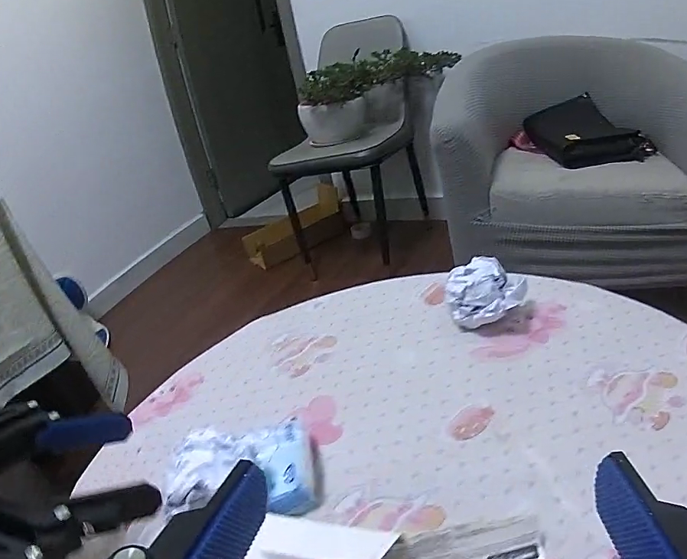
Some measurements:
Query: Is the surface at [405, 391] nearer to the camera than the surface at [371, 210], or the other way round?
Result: The surface at [405, 391] sits closer.
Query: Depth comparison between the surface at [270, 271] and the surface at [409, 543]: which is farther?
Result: The surface at [270, 271] sits farther back.
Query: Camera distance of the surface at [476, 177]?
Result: 97.5 centimeters, roughly.
